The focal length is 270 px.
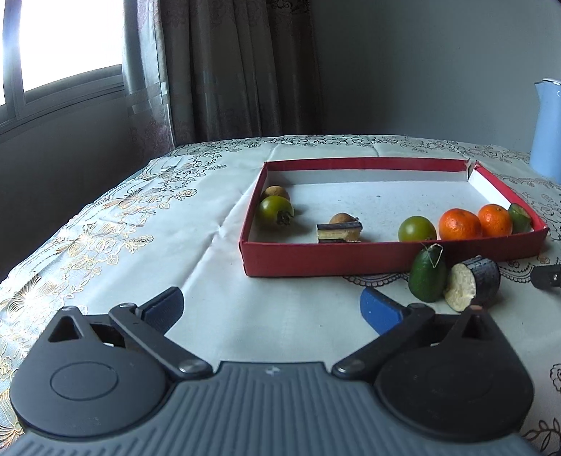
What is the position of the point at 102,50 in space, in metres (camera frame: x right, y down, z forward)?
(-0.561, -0.563, 0.568)

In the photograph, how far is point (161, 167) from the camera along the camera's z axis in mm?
514

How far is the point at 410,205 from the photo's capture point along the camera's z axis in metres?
0.29

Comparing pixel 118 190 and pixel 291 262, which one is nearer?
pixel 291 262

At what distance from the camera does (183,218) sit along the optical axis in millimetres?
305

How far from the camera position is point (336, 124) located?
1.25 m

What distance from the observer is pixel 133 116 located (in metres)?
0.66

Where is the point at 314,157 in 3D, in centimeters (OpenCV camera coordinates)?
(6.1, -12.5, 46.0)

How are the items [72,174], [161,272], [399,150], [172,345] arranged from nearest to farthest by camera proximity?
[172,345] → [161,272] → [399,150] → [72,174]

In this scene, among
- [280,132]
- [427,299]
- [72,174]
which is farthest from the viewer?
[280,132]

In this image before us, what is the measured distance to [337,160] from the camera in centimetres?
34.1

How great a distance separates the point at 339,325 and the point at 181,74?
73.1 cm

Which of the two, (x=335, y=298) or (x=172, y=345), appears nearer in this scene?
(x=172, y=345)

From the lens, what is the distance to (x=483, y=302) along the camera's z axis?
14.6 cm

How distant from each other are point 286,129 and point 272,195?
1.00 m

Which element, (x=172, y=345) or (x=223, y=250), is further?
(x=223, y=250)

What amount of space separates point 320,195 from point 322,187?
0.02 meters

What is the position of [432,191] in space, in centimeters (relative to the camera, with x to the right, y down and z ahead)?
(20.3, -4.7, 31.4)

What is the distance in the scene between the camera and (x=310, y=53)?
3.621 ft

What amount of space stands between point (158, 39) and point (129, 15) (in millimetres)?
168

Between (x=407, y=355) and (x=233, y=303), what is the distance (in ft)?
0.48

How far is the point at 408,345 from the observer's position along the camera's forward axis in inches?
2.83

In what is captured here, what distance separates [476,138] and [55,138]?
1.52 metres
